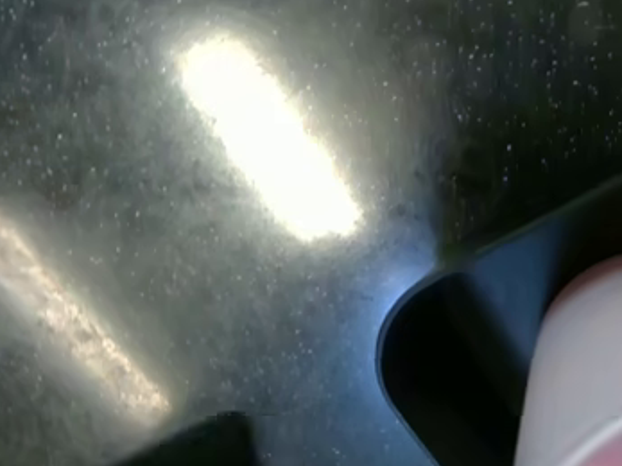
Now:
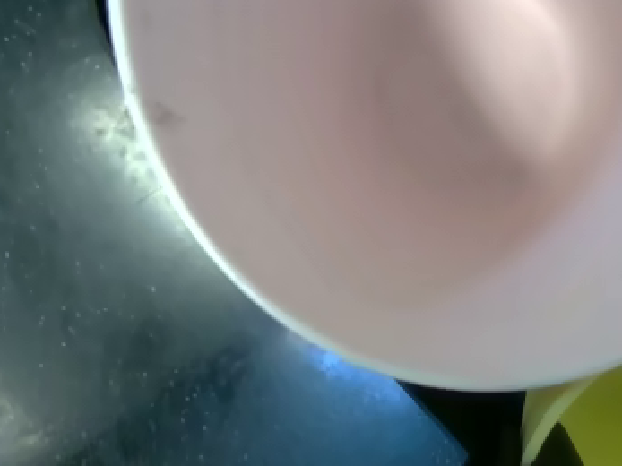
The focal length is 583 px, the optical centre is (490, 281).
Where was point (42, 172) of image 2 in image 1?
[266, 363]
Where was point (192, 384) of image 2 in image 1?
out of view
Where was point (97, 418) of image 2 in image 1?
out of view
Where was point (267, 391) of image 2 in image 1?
out of view
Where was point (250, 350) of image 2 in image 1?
out of view
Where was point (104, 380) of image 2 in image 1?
out of view
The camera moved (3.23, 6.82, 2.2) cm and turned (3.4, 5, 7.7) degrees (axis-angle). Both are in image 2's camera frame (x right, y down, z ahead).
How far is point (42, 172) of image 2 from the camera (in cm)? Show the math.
Match in image 1: (266, 363)
Lens distortion: too large to triangulate
Estimated depth ~ 13.6 cm
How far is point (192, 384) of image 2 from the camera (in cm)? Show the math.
Match in image 1: out of view, so can't triangulate
Estimated depth ~ 15.6 cm
